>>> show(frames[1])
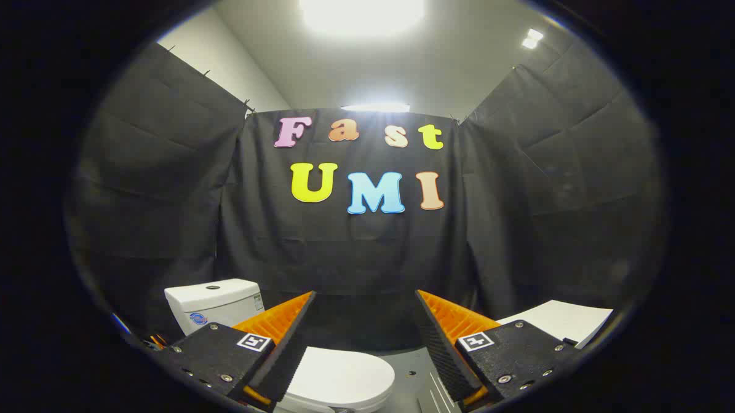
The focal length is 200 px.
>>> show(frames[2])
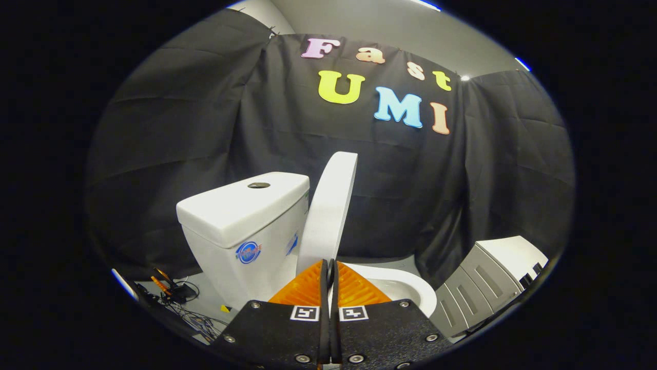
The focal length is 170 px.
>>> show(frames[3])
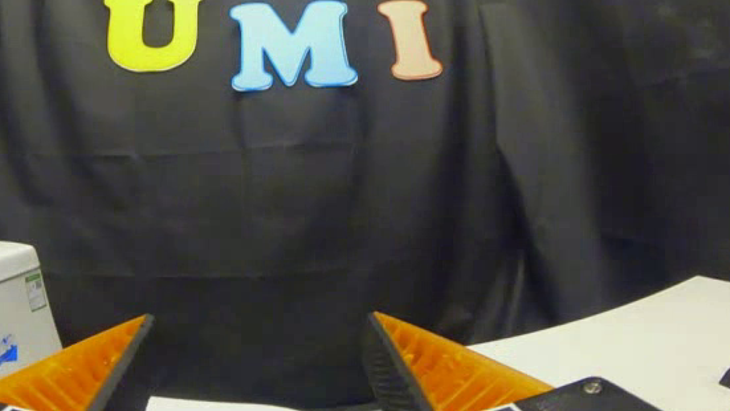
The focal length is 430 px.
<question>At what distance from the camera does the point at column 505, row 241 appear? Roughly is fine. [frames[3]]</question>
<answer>121cm.</answer>
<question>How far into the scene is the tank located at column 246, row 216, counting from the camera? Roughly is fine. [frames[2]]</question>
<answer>18cm.</answer>
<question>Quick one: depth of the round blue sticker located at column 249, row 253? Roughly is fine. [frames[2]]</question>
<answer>19cm.</answer>
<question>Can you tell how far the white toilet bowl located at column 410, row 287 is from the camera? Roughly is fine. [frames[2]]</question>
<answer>39cm.</answer>
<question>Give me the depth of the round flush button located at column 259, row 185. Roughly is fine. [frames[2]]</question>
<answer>30cm.</answer>
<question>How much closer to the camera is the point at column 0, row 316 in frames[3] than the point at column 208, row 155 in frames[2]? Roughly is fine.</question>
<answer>31cm.</answer>
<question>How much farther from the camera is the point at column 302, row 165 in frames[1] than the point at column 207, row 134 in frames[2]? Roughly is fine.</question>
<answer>66cm.</answer>
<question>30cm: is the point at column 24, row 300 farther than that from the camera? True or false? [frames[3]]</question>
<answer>True.</answer>
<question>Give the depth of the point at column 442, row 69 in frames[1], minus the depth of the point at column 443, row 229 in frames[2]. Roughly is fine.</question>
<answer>88cm.</answer>
